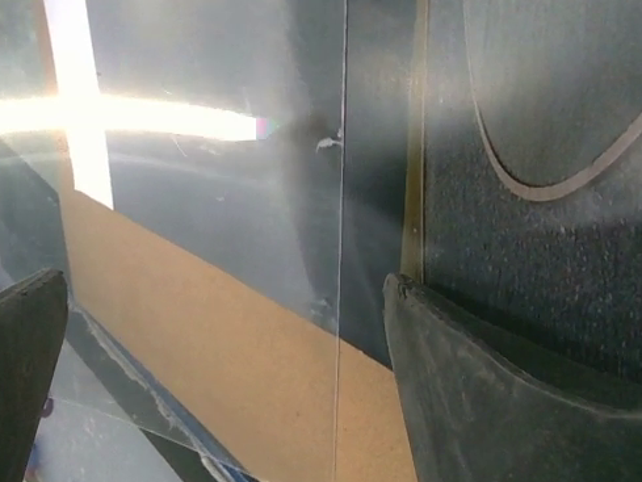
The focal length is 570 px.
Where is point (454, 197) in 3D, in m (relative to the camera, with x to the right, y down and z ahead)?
(0.031, -0.011, 0.142)

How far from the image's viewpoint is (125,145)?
240mm

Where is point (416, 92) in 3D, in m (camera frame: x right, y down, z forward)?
(0.022, -0.035, 0.138)

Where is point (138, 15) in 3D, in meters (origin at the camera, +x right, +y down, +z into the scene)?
(-0.068, -0.084, 0.200)

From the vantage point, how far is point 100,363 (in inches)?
14.30

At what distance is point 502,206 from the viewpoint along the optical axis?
13.4 centimetres

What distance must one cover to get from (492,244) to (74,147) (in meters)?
0.220

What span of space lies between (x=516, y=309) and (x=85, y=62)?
20.2 cm

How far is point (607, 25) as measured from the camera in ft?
0.353

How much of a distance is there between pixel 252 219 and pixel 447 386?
0.108 meters

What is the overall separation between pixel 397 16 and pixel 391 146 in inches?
1.25

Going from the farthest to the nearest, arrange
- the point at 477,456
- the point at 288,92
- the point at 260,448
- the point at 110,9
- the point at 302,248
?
the point at 260,448
the point at 110,9
the point at 302,248
the point at 288,92
the point at 477,456

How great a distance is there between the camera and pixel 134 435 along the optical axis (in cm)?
36.8

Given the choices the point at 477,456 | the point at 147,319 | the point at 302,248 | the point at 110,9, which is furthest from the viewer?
the point at 147,319

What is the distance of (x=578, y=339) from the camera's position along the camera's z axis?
13.4cm

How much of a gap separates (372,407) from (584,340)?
7.7cm

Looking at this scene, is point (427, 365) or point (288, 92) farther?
point (288, 92)

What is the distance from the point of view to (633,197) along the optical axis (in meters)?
0.116

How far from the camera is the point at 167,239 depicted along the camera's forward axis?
0.245 m

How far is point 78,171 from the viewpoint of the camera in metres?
0.282

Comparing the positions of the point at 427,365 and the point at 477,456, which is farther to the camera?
the point at 427,365

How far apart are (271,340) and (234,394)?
0.050 m

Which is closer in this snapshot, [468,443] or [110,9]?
[468,443]
